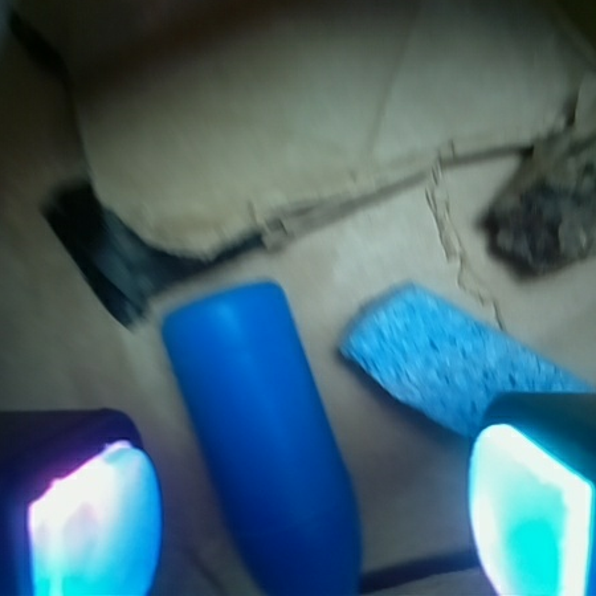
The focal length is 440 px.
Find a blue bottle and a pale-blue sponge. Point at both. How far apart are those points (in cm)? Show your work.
Blue bottle: at (276, 464), depth ≈ 10.3 cm
Pale-blue sponge: at (444, 363), depth ≈ 10.7 cm
Offset across the image ≈ 4.7 cm
Depth offset = 10.7 - 10.3 = 0.4 cm
Total distance = sqrt(offset across the image^2 + depth offset^2) = sqrt(4.7^2 + 0.4^2) = 4.7 cm
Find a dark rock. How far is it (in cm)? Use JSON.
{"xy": [572, 198], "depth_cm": 10.2}
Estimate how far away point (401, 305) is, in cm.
11.3
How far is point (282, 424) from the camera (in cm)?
10.5
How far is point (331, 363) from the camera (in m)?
0.127
